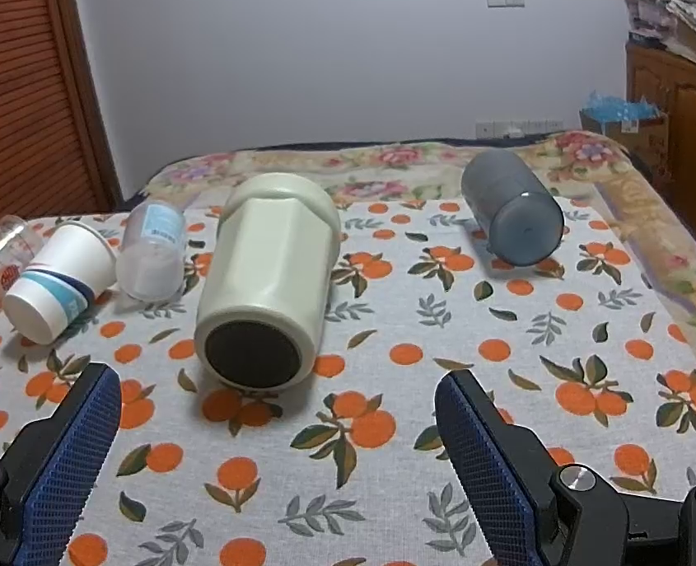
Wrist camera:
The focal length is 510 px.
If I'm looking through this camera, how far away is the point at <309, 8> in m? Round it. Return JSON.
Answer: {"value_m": 1.9}
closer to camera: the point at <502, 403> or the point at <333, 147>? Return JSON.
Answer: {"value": "point at <502, 403>"}
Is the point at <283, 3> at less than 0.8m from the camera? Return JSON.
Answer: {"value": false}
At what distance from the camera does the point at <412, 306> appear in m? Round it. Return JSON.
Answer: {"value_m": 0.4}
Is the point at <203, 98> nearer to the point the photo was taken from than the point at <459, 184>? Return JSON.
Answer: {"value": false}
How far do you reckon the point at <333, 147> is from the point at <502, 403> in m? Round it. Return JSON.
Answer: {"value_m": 1.3}
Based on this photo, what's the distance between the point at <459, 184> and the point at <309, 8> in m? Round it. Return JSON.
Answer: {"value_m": 1.3}
